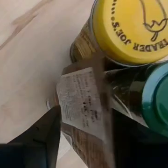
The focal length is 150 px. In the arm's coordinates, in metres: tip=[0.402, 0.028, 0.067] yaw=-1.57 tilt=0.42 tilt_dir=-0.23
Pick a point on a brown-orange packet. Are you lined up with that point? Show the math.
Brown-orange packet: at (83, 102)
Where the gripper would land: (77, 110)
Offset right in the image ≈ -0.001 m
Offset up in the image ≈ 0.007 m
Image right, in the arm's axes = (cos(yaw), sin(yaw)) = (cos(-1.57), sin(-1.57)) = (0.001, -1.000)
Image up, in the arm's axes = (-sin(yaw), cos(yaw)) = (1.000, 0.001)
Move = offset right · image right + offset up · image up = -0.001 · (0.001, -1.000) + 0.007 · (1.000, 0.001) = (0.007, 0.001) m
Goal = tip + move = (0.402, 0.028) + (0.007, 0.001) = (0.409, 0.029) m
Length of the move = √(0.007² + 0.001²) = 0.007 m
Lined up (within 0.02 m)? 0.007 < 0.02, so yes
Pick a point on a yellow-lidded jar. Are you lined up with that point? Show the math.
Yellow-lidded jar: at (137, 28)
Where the gripper would land: (77, 110)
Offset right in the image ≈ 0.022 m
Offset up in the image ≈ 0.045 m
Image right, in the arm's axes = (cos(yaw), sin(yaw)) = (cos(-1.57), sin(-1.57)) = (0.001, -1.000)
Image up, in the arm's axes = (-sin(yaw), cos(yaw)) = (1.000, 0.001)
Move = offset right · image right + offset up · image up = 0.022 · (0.001, -1.000) + 0.045 · (1.000, 0.001) = (0.045, -0.022) m
Goal = tip + move = (0.402, 0.028) + (0.045, -0.022) = (0.447, 0.006) m
Length of the move = √(0.045² + (-0.022)²) = 0.050 m
Lined up (within 0.02 m)? 0.050 ≥ 0.02, so no
